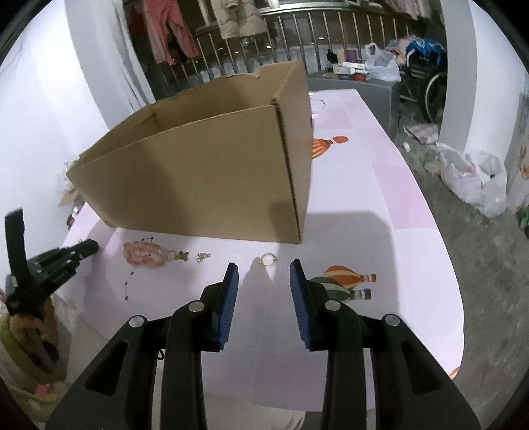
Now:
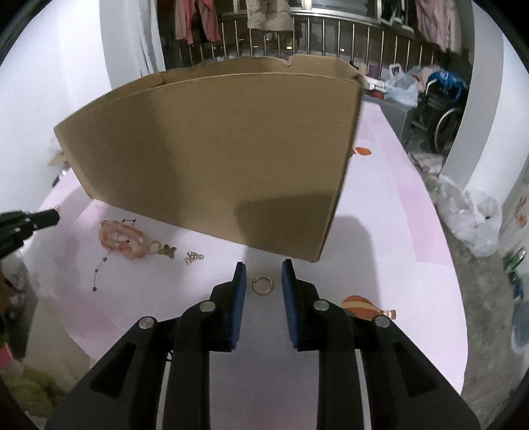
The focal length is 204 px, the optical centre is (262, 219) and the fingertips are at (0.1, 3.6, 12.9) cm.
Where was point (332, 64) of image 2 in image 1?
[291, 70]
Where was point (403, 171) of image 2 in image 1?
[382, 149]
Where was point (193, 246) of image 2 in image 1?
[201, 248]
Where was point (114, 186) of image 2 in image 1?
[129, 214]
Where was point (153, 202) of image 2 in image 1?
[165, 219]
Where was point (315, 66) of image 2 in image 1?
[278, 75]
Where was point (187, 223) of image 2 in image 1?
[194, 232]
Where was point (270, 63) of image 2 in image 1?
[241, 80]
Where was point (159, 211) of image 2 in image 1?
[169, 227]
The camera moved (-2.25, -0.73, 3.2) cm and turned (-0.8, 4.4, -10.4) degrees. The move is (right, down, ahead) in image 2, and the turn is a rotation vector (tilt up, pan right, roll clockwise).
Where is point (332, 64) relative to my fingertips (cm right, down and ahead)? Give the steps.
Match in image 1: (291, 70)
Lens distortion: too large to triangulate
Depth ≈ 19.1 cm
Right of the camera ≈ 8.9 cm
Down from the camera ≈ -19.6 cm
From the fingertips = (right, down, depth) - fingertips = (8.9, -19.6, 19.1) - (0.1, 3.6, 12.9) = (8.8, -23.2, 6.2) cm
Between the fingers? no
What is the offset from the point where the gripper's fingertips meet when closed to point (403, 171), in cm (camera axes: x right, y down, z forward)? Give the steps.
Match in image 1: (382, 149)
Lens distortion: too large to triangulate
Depth ≈ 20.4 cm
Right of the camera ≈ 17.6 cm
Down from the camera ≈ -5.9 cm
From the fingertips = (right, down, depth) - fingertips = (17.6, -5.9, 20.4) - (0.1, 3.6, 12.9) = (17.5, -9.5, 7.5) cm
Between the fingers? no
